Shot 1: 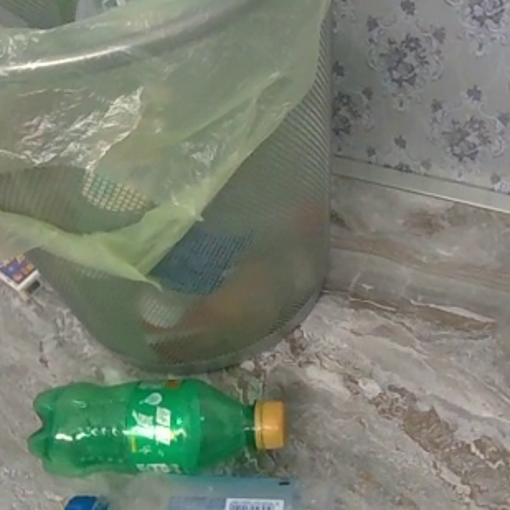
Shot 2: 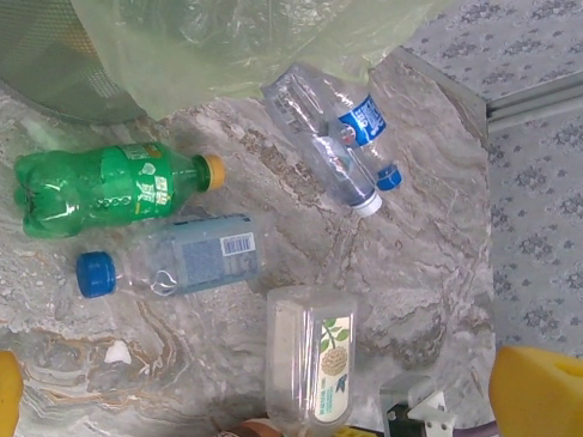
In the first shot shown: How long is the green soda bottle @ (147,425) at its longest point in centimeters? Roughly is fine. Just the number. 16
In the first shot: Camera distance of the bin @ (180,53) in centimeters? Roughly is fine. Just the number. 24
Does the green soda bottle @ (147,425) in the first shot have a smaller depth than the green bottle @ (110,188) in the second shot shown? No
